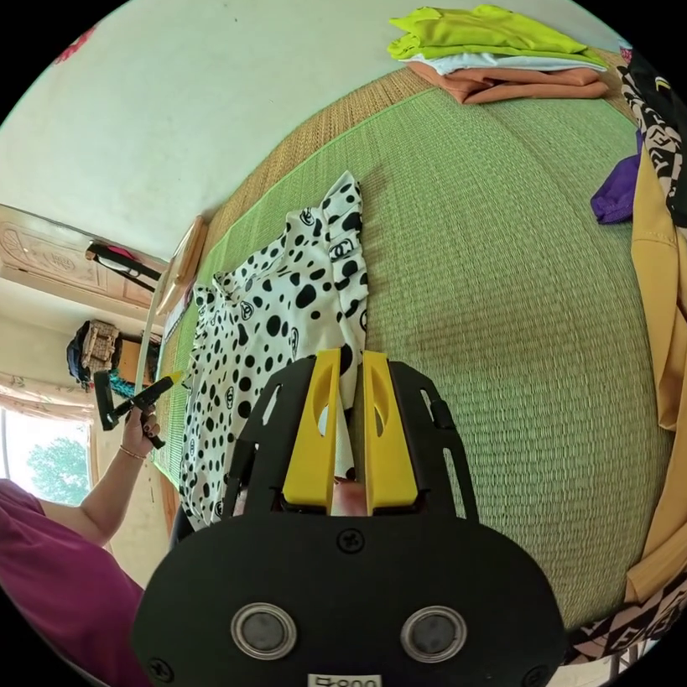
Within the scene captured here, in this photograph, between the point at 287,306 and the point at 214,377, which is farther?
the point at 214,377

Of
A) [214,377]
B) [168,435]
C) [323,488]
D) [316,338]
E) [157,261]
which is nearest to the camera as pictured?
[323,488]

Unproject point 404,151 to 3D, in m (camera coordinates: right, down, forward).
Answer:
(0.075, -0.247, 0.237)

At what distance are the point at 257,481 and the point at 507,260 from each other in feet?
0.640

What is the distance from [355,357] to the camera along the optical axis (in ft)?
0.629

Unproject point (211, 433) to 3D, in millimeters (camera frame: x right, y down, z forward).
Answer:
(-235, 155, 358)

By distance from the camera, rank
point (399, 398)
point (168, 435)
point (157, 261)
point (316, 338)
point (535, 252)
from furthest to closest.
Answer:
1. point (157, 261)
2. point (168, 435)
3. point (316, 338)
4. point (535, 252)
5. point (399, 398)

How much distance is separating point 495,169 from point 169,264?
3.951ft

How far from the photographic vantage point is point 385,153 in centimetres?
25.8

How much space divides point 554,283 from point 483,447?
0.391ft

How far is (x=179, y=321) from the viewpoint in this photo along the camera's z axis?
686 mm

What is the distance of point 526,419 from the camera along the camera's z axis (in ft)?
0.362

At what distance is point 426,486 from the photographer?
0.057 m

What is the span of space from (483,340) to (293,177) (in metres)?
0.463

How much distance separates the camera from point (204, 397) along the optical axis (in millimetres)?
403

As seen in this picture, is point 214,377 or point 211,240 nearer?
point 214,377

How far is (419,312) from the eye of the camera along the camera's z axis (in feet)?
0.578

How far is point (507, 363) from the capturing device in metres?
0.127

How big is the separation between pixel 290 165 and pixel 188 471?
0.696 meters

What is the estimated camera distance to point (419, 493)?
0.187 ft

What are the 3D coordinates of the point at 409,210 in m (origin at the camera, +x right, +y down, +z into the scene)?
(0.065, -0.135, 0.209)

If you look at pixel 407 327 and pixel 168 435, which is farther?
pixel 168 435

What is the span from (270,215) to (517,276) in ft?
1.401
